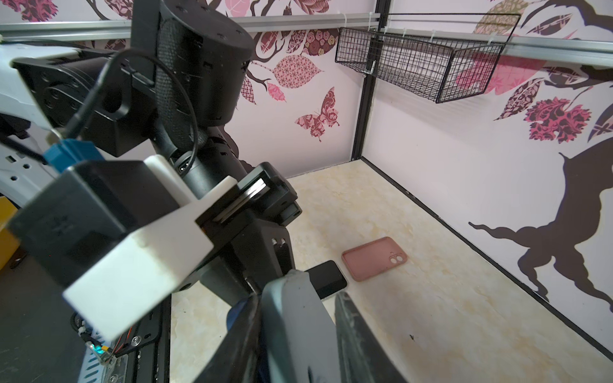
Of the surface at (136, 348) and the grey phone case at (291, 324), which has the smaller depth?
The grey phone case at (291, 324).
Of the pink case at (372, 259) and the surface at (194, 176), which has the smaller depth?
The surface at (194, 176).
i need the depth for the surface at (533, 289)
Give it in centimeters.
Around 48.4 centimeters.
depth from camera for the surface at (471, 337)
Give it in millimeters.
Around 398 millimeters.
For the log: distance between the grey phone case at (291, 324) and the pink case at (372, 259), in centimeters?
Around 48.3 centimeters.
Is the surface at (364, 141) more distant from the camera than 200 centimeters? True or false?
False.
